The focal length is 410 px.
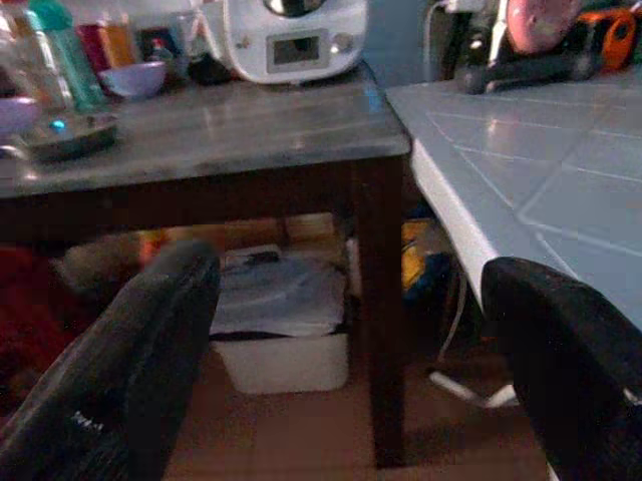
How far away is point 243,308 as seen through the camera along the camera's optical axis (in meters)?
0.95

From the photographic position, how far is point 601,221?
255 mm

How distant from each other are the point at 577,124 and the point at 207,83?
778mm

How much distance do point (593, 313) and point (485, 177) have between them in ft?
0.95

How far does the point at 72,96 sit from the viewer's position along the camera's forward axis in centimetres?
78.0

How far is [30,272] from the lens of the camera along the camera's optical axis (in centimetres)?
86.7

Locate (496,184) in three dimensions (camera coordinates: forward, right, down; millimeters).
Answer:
(325, 137, -45)

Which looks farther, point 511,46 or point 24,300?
point 24,300

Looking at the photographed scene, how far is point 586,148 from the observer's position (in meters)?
0.37

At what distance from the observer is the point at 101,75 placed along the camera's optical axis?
34.91 inches

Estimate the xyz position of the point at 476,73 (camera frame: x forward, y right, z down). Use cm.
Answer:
(59.2, 22.2, -24.6)

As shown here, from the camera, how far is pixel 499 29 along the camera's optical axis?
0.66 m

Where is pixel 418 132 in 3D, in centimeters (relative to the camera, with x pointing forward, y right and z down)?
(48.3, 11.1, -12.9)

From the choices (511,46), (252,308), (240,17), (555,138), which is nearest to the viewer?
(555,138)

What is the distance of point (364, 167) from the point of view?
0.45 meters

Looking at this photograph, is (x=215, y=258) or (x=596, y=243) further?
(x=596, y=243)

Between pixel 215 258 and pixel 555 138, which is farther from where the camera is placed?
pixel 555 138

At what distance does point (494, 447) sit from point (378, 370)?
0.41 meters

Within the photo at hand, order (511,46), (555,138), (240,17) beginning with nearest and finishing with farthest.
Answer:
(555,138), (511,46), (240,17)

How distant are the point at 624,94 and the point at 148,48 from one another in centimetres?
95.7

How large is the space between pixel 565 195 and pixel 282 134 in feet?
1.11

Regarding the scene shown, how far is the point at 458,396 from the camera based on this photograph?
97.9 cm

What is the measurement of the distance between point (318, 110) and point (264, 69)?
22.0 centimetres
